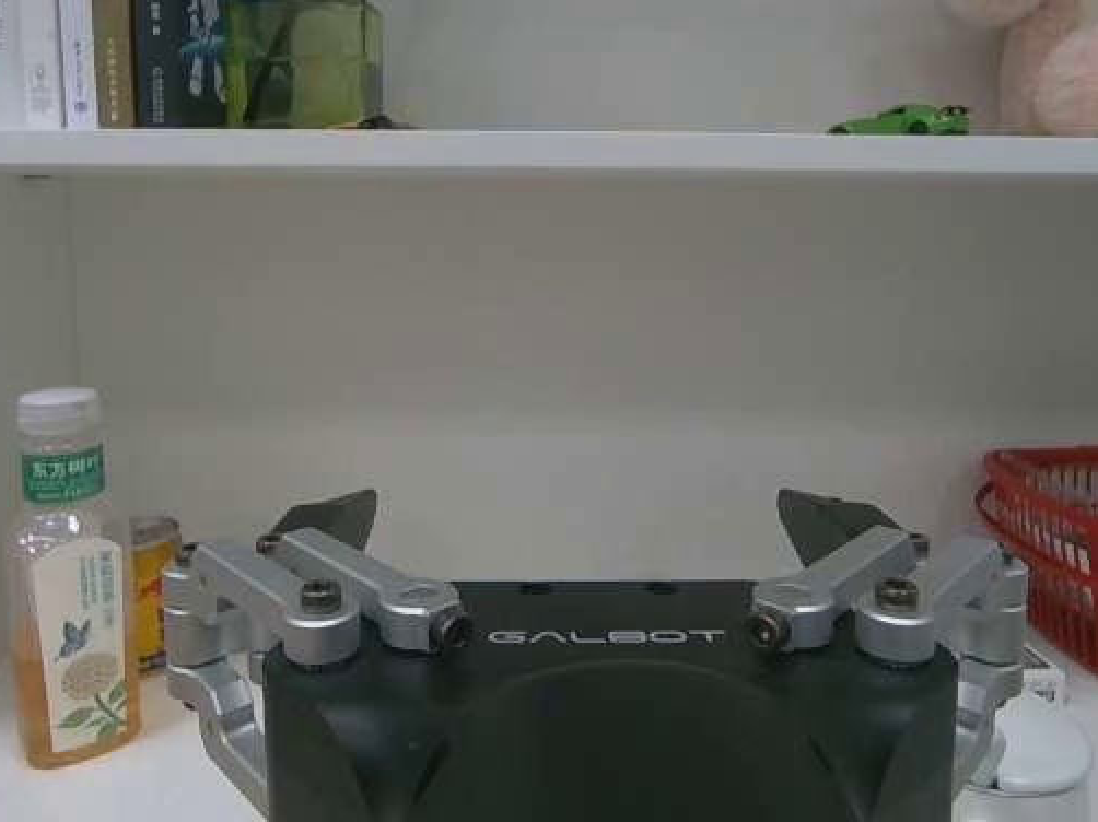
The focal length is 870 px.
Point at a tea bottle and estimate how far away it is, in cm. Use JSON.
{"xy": [68, 584], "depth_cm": 46.3}
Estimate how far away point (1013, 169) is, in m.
0.438
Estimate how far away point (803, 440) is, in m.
0.700
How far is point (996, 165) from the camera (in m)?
0.437
